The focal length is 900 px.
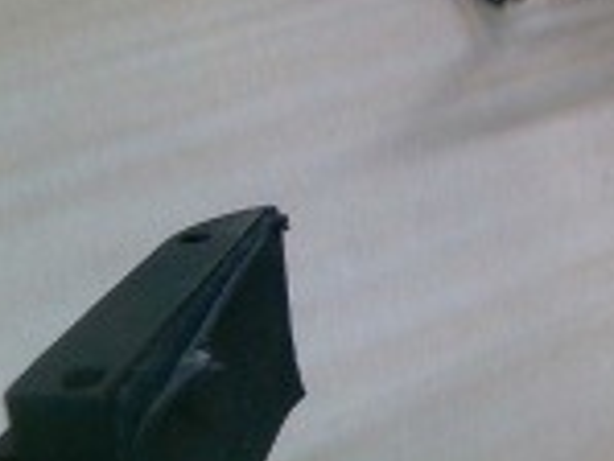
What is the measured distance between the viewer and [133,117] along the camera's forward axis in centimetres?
18.7

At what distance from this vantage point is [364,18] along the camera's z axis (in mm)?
201

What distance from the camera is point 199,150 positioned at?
0.611 feet

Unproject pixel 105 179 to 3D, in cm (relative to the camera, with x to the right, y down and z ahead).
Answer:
(-3.6, -1.0, 18.2)

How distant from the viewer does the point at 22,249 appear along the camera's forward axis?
0.18 meters

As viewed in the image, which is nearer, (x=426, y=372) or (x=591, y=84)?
(x=426, y=372)

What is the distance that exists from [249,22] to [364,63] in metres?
0.03

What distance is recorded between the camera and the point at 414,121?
0.19m

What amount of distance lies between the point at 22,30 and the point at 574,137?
115 mm

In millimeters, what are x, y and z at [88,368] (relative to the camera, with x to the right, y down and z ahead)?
(-15, 10, 72)

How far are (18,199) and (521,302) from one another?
0.318 ft

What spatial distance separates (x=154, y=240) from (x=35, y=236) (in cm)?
2.0

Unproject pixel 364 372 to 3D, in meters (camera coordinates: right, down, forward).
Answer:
(0.012, 0.027, 0.175)

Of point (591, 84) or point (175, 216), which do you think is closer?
point (175, 216)

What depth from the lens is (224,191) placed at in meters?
0.18

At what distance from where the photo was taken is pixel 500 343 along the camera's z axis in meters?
0.18

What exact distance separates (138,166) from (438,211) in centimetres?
5.9

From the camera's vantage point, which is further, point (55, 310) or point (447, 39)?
point (447, 39)

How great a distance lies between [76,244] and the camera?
0.18 meters

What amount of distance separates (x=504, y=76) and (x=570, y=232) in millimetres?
40

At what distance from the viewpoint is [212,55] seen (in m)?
0.19
